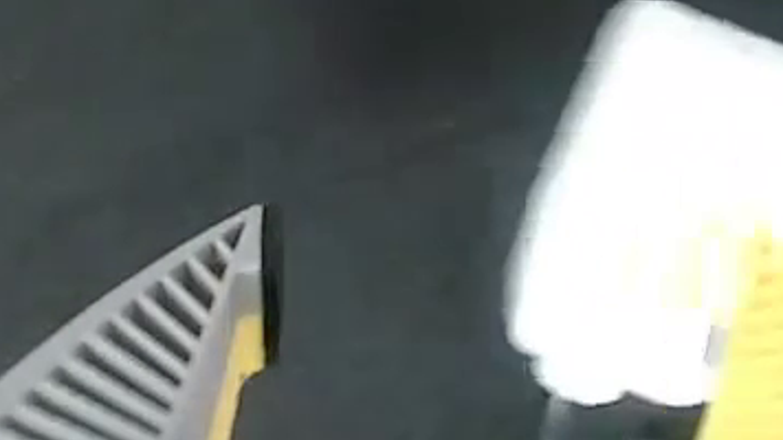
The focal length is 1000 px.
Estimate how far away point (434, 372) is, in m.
0.156
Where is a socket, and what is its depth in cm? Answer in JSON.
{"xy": [682, 185], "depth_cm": 13.5}
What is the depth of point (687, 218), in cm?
13.4
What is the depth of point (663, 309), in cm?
13.5
